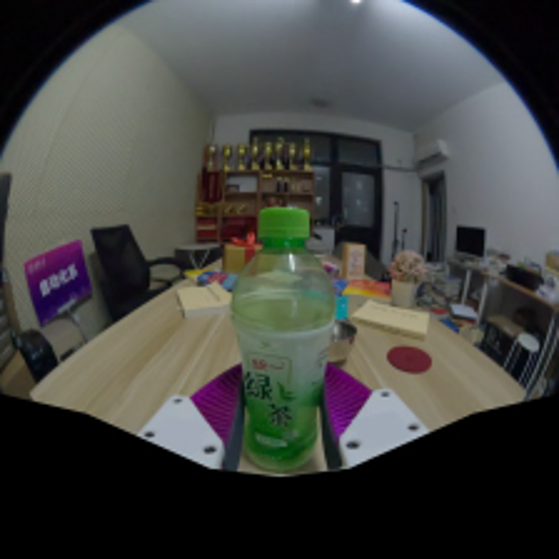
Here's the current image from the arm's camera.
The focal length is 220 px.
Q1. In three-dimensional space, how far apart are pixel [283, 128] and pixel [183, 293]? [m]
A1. around 3.233 meters

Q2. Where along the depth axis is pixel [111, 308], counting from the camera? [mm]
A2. around 1036 millimeters

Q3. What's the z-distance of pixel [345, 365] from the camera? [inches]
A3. around 12.3 inches

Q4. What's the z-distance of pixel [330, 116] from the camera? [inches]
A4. around 106.6 inches

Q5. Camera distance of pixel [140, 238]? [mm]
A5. around 1734 millimeters

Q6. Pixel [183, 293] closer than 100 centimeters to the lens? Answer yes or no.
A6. yes

